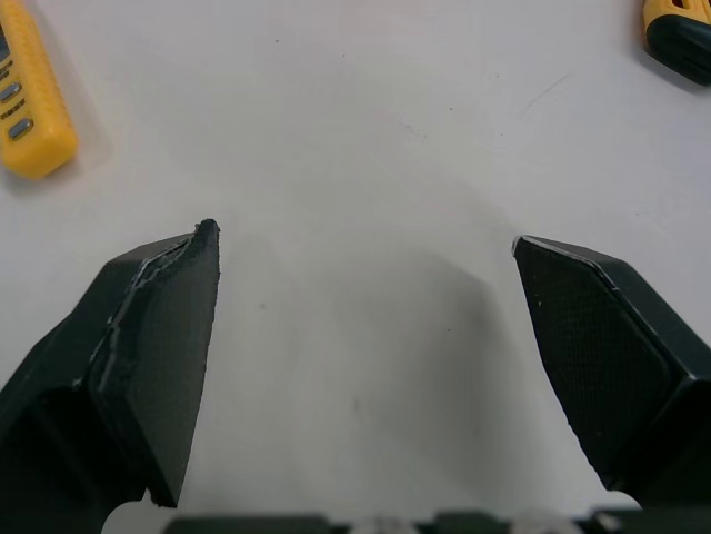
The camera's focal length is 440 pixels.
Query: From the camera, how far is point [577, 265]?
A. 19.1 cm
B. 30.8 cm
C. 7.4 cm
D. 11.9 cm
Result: C. 7.4 cm
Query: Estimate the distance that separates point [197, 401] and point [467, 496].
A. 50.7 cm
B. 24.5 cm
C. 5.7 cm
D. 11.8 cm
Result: C. 5.7 cm
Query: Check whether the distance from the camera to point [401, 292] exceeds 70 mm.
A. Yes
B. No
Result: A. Yes
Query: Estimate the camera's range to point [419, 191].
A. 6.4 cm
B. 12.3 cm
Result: B. 12.3 cm
